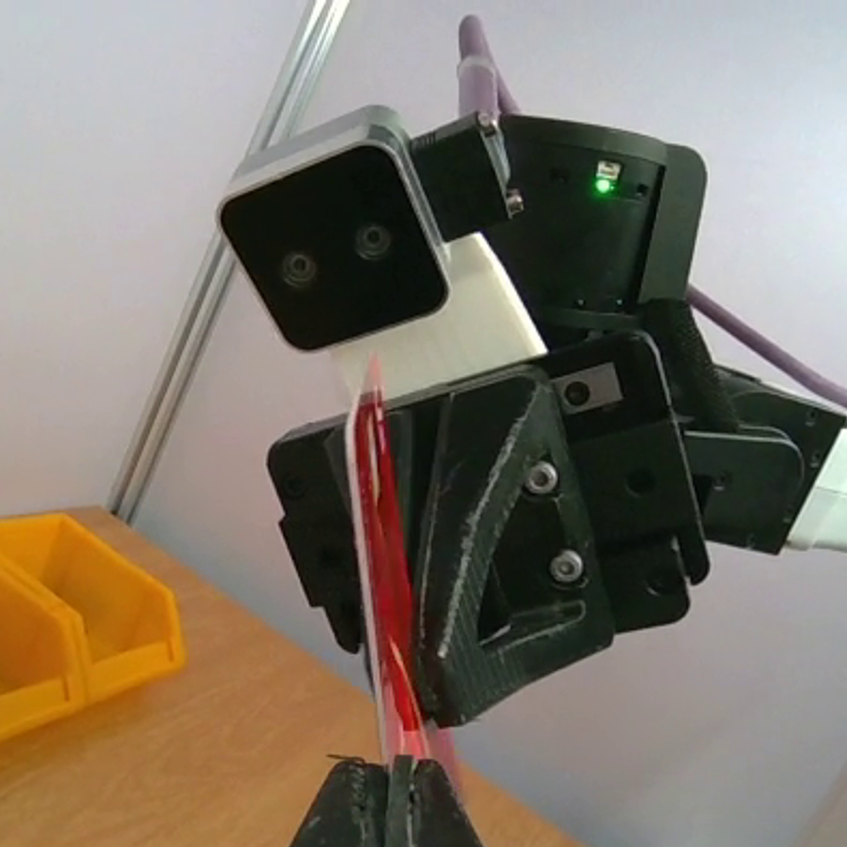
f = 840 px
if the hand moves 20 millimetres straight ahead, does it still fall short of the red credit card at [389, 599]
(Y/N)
Y.

